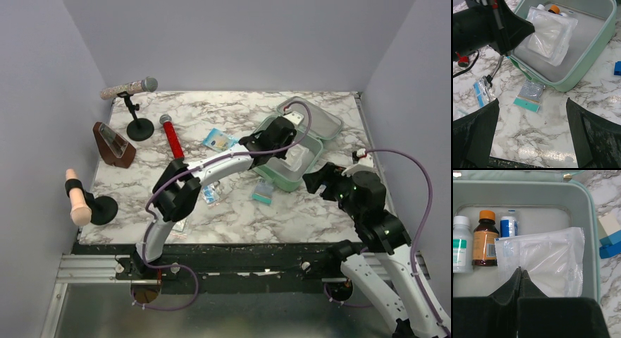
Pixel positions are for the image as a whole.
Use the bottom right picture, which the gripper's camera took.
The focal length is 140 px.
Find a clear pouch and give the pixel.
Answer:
(546, 263)

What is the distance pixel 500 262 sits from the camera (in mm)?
153

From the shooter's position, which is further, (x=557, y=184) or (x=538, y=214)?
(x=538, y=214)

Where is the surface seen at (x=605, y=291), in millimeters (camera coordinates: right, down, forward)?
(141, 77, 288)

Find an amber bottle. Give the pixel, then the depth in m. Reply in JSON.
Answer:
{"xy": [485, 238], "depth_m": 0.225}

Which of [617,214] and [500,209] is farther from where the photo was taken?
[617,214]

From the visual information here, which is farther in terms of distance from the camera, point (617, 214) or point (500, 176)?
point (617, 214)

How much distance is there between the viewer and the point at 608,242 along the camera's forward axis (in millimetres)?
277

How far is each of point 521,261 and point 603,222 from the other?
0.657 feet

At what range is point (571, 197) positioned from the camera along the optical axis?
247 millimetres

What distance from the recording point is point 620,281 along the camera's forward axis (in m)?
0.294

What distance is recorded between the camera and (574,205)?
0.260 m

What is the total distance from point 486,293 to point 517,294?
0.650 feet

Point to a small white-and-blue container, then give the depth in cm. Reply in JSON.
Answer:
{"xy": [509, 226], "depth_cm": 24.6}

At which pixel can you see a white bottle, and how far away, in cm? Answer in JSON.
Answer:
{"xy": [459, 245], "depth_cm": 21.8}

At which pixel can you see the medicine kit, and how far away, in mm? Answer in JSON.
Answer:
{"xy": [593, 236], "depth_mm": 213}

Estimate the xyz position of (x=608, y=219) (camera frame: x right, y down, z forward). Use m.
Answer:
(0.139, -0.067, 0.274)

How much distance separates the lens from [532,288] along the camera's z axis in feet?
0.297

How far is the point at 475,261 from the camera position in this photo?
8.69 inches

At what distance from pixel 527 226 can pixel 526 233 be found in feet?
0.054

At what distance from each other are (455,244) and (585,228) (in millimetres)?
217

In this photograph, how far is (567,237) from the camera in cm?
16.1
